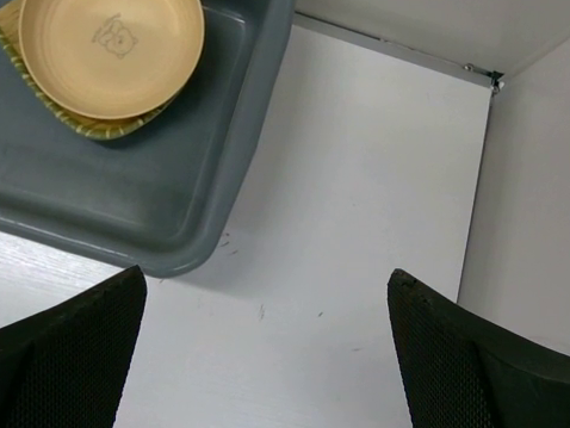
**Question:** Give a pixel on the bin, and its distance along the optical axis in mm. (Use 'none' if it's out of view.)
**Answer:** (249, 113), 417 millimeters

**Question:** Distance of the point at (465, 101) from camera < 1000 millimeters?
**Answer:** Yes

